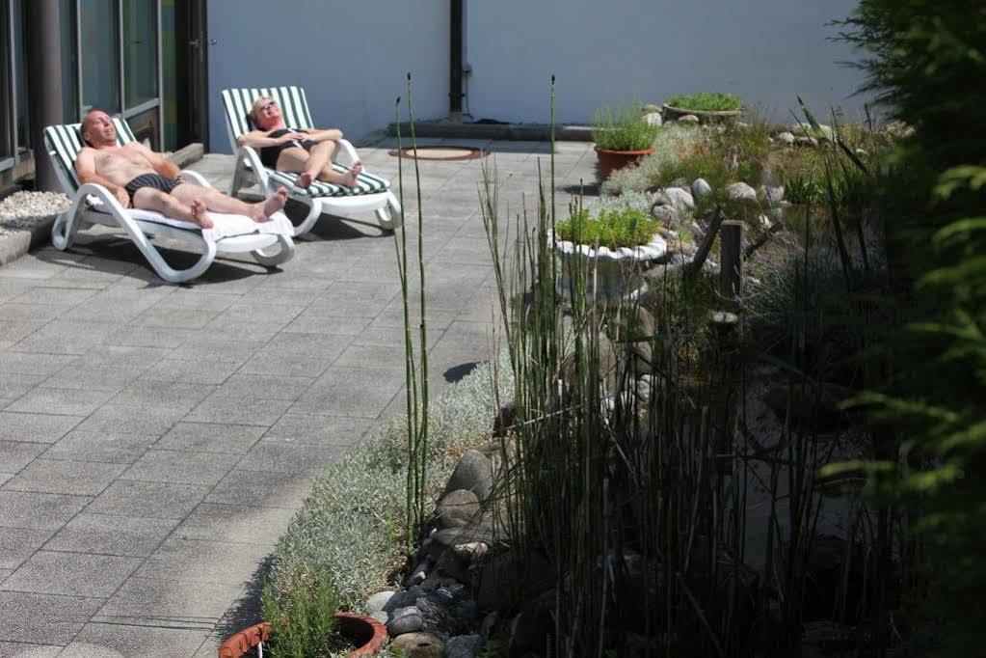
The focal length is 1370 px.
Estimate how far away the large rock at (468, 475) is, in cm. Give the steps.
Edges: (478, 450), (479, 499)
Actual span: about 15.0 cm
Span in pixels = sqrt((479 - 478)^2 + (499 - 450)^2) = 49 px
Distance = focal length * actual span / span in pixels = 1370 * 15.0 / 49 = 419.4 cm
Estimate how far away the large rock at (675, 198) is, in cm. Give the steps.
Edges: (661, 191), (695, 204)
Actual span: about 24.0 cm
Span in pixels = sqrt((695 - 661)^2 + (204 - 191)^2) = 36 px
Distance = focal length * actual span / span in pixels = 1370 * 24.0 / 36 = 913.3 cm
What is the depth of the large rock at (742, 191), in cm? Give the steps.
Edges: (726, 189), (756, 192)
Actual span: about 19.0 cm
Span in pixels = sqrt((756 - 726)^2 + (192 - 189)^2) = 30 px
Distance = focal length * actual span / span in pixels = 1370 * 19.0 / 30 = 867.7 cm
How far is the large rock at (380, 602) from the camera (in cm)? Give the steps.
Edges: (363, 604), (397, 598)
Actual span: about 9.2 cm
Span in pixels = sqrt((397 - 363)^2 + (604 - 598)^2) = 35 px
Distance = focal length * actual span / span in pixels = 1370 * 9.2 / 35 = 360.1 cm
